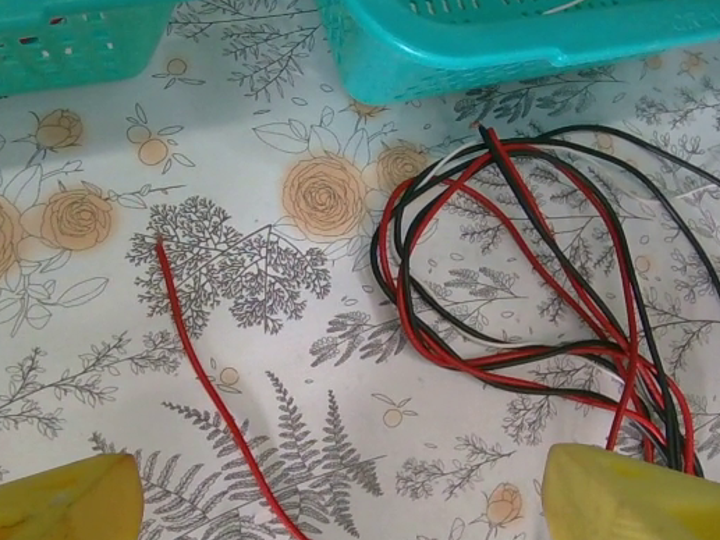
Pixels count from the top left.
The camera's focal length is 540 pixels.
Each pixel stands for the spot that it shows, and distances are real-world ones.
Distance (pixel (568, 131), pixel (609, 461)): 24.1 centimetres
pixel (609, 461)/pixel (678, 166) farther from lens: Pixel (678, 166)
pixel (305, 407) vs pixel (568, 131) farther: Pixel (568, 131)
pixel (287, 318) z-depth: 23.4 centimetres
